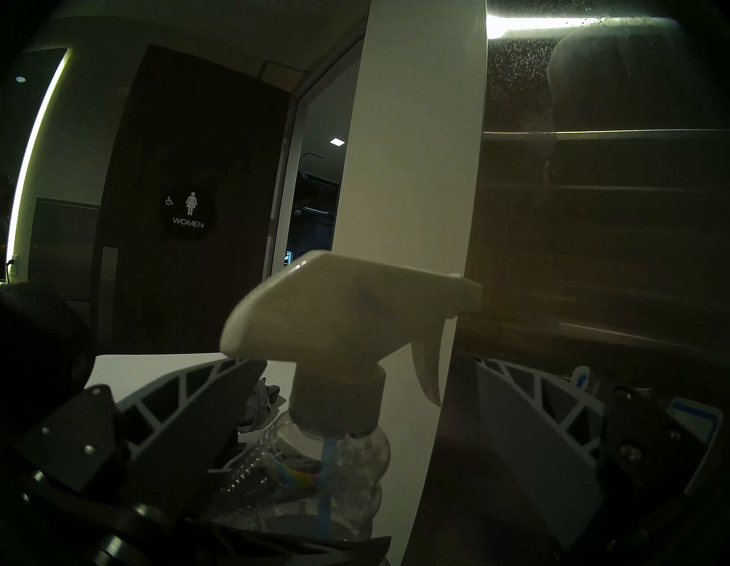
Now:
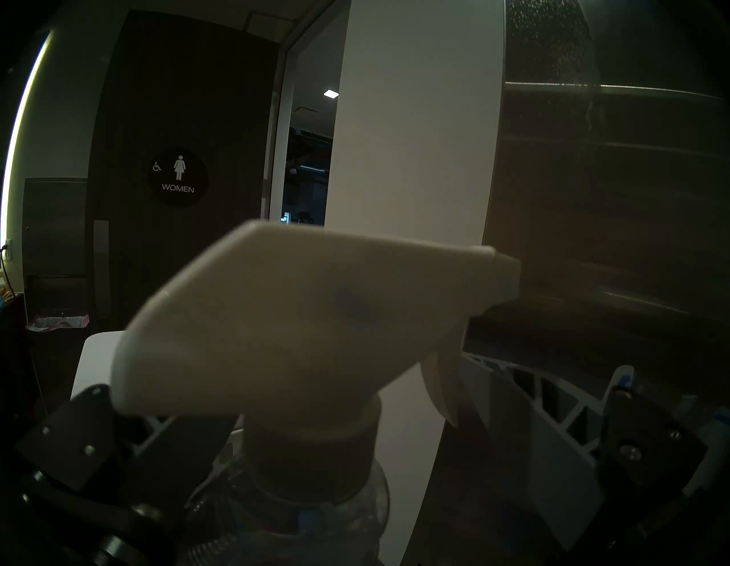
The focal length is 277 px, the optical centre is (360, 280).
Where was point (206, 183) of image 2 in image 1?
[215, 219]
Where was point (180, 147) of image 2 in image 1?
[193, 183]
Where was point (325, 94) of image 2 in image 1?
[332, 142]
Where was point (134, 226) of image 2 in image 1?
[142, 256]
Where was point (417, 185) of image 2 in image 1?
[414, 223]
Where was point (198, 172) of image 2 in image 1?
[208, 208]
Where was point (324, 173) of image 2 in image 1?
[327, 214]
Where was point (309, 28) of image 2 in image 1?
[319, 80]
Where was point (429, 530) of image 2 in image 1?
[426, 539]
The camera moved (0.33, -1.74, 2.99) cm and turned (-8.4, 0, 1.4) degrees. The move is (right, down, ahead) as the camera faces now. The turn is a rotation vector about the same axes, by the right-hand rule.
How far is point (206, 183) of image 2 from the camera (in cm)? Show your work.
Same point in image 1: (215, 219)
Lens distortion: too large to triangulate
Depth: about 140.8 cm
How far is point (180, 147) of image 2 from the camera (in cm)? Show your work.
Same point in image 1: (193, 183)
Lens distortion: too large to triangulate
Depth: about 128.5 cm
